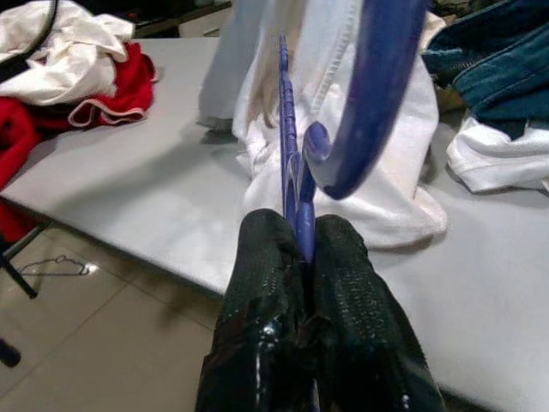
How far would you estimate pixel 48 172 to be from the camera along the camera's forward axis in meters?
0.408

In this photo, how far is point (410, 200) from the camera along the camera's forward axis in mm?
220

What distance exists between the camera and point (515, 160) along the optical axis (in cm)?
24.7

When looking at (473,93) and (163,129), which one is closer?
(473,93)

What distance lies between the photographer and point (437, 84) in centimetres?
31.5

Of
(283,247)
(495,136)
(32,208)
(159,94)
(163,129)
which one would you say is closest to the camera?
(283,247)

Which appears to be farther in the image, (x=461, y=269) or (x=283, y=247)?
(x=461, y=269)

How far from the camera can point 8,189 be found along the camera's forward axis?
0.391m

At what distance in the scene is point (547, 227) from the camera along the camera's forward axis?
229mm

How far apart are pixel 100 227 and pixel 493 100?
0.344 m

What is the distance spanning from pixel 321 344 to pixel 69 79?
1.741 ft

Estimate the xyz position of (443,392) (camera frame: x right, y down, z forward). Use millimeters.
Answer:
(82, 91, 168)

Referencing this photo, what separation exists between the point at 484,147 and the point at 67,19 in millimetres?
609

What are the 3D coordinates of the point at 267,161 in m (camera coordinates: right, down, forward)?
(-0.007, -0.035, 0.279)

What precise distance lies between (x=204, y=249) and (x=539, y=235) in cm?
22.9

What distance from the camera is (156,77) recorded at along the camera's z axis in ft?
2.134

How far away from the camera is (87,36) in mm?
546

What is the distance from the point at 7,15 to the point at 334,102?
67.2cm

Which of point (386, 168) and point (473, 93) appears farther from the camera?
point (473, 93)

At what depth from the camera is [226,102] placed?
1.207 feet

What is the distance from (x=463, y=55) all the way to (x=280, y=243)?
0.309 meters

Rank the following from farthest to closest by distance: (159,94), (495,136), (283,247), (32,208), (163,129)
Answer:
1. (159,94)
2. (163,129)
3. (32,208)
4. (495,136)
5. (283,247)

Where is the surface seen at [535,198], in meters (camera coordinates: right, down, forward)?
(0.187, -0.005, 0.247)
